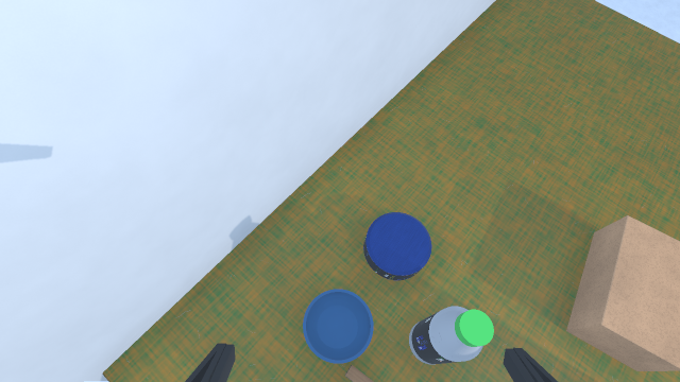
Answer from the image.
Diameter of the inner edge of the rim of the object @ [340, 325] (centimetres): 7.6 cm
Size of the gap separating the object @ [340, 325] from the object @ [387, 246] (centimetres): 4.2 cm
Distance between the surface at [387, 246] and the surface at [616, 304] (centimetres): 26.6 cm
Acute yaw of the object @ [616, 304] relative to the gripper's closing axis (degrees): 60 deg
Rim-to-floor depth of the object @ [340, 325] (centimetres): 1.8 cm
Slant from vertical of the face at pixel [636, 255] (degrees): 90 deg
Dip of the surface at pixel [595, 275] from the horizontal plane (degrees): 90 deg
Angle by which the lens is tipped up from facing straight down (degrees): 27 deg
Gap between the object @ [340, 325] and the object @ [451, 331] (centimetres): 4.7 cm
